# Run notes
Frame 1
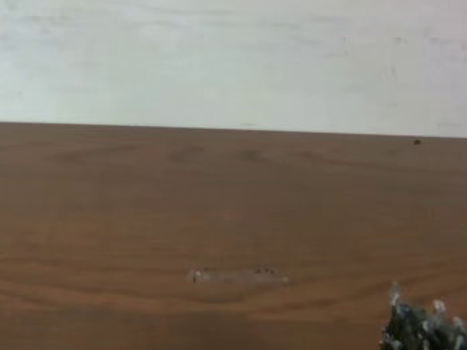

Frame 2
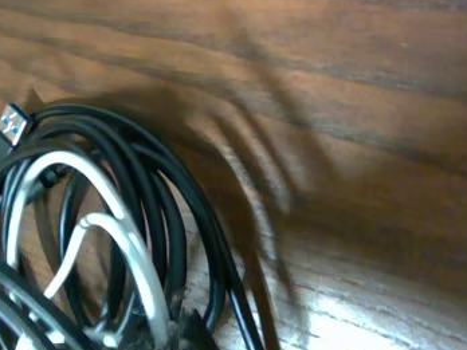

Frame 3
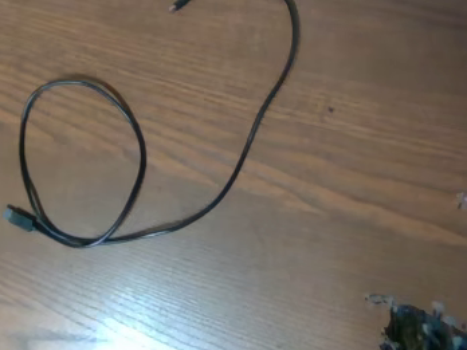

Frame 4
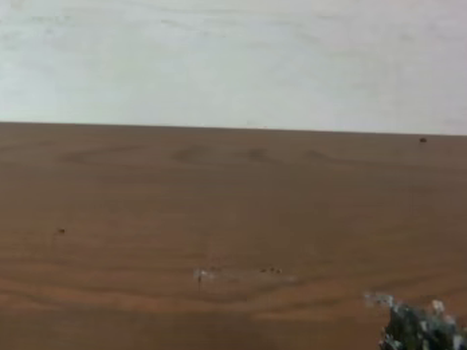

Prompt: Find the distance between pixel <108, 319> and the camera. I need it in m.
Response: About 0.301 m

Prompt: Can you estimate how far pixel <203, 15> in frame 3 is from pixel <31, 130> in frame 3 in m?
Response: About 0.218 m

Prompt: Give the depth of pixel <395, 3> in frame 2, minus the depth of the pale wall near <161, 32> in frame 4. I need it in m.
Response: -0.444 m

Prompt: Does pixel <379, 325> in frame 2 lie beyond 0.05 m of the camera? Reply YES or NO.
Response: YES

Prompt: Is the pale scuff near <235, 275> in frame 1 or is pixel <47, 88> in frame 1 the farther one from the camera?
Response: Pixel <47, 88> in frame 1

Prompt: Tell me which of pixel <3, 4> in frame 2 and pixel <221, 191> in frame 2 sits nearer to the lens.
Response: Pixel <221, 191> in frame 2

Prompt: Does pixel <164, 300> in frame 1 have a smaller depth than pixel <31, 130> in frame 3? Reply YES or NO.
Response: YES

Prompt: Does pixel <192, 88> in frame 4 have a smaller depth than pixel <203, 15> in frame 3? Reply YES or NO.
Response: NO

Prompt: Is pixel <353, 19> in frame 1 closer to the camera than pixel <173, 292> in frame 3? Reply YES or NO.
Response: NO

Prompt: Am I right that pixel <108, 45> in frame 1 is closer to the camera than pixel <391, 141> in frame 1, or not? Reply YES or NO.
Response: YES

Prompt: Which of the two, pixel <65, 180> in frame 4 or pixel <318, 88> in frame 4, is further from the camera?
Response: Pixel <318, 88> in frame 4

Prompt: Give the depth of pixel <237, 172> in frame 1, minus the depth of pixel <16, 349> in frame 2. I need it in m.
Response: 0.372 m

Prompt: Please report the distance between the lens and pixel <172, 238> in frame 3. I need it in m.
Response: About 0.429 m

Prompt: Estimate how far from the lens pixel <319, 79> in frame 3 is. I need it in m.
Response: About 0.433 m

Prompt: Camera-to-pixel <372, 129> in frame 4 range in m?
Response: About 0.649 m

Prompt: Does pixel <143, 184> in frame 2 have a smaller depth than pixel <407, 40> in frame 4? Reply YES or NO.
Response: YES

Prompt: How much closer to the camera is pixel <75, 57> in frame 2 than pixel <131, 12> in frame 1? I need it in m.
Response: 0.383 m

